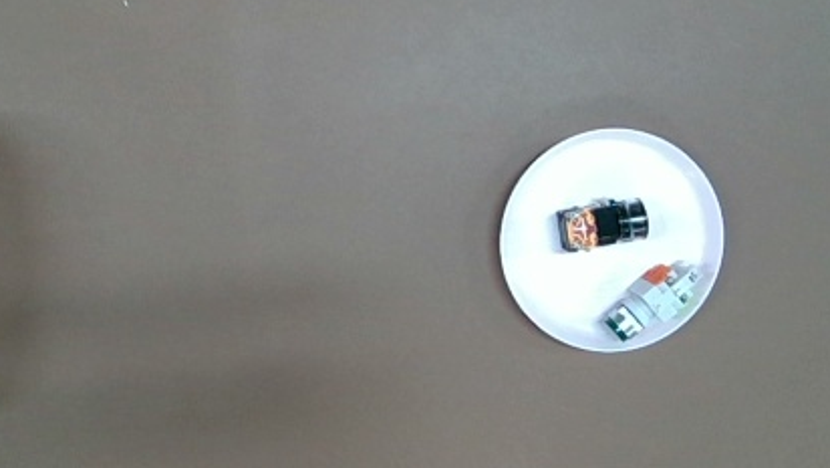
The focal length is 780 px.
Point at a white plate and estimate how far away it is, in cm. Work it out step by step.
Location: (567, 291)
Opposite edges: (513, 290), (711, 190)
Apparent span = √((711 − 513)² + (290 − 190)²) = 222 px
True span ≈ 18.3 cm
Depth = focal length × true span / apparent span = 780 × 18.3 / 222 = 64.3 cm
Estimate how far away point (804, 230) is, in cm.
65.6
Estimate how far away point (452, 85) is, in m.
0.646
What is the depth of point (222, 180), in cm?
65.4
